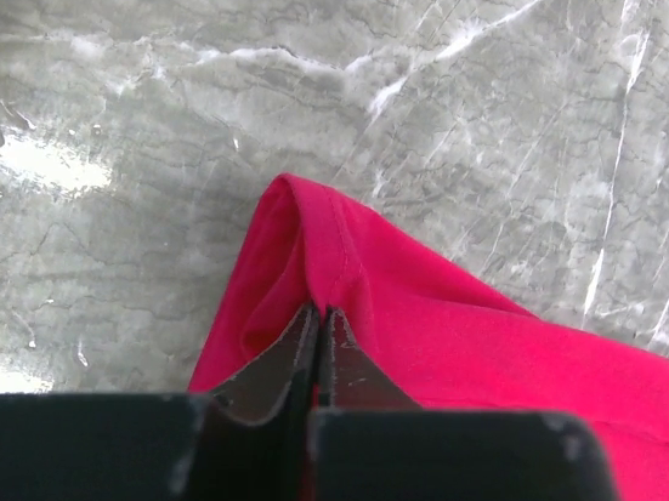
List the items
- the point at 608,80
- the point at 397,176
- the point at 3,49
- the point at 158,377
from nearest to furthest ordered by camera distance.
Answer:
the point at 3,49
the point at 158,377
the point at 397,176
the point at 608,80

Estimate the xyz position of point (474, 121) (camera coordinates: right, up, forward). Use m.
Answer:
(0.059, 0.054, 0.199)

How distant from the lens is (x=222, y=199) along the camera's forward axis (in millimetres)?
163

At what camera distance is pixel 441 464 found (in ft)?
0.10

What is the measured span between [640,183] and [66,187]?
25.9cm

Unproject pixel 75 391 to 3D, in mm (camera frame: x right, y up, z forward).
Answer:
(-85, -46, 155)

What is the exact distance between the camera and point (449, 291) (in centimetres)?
19.7

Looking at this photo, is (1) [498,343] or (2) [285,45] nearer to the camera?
(2) [285,45]

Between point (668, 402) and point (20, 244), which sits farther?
point (668, 402)

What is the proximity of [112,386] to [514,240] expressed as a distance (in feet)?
0.56

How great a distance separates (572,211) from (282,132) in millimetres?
145

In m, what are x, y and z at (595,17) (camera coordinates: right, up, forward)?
(0.122, 0.109, 0.220)

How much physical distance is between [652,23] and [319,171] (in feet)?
0.64

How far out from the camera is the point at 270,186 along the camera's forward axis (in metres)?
0.17

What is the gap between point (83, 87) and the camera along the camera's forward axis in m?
0.14

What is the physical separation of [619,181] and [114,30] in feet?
0.76

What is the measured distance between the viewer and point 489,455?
3.1 cm

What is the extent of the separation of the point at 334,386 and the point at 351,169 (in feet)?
0.36

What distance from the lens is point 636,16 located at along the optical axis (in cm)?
23.0

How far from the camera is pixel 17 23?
0.449 feet

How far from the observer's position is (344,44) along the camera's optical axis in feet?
0.57

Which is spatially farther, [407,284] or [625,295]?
[625,295]

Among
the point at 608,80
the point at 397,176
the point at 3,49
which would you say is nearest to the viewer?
the point at 3,49
